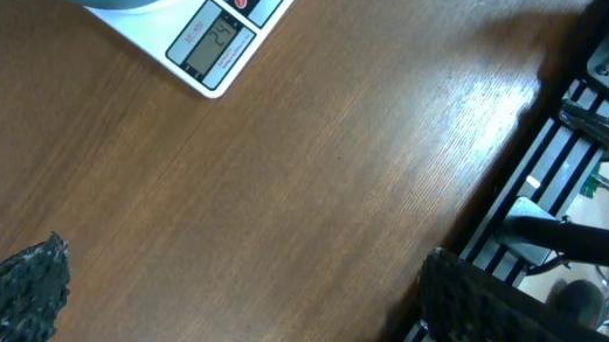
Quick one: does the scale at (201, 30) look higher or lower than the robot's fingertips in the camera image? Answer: Higher
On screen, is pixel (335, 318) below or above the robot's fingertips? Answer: Below
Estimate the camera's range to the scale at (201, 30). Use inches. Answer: 13.6 inches
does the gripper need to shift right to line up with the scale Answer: No
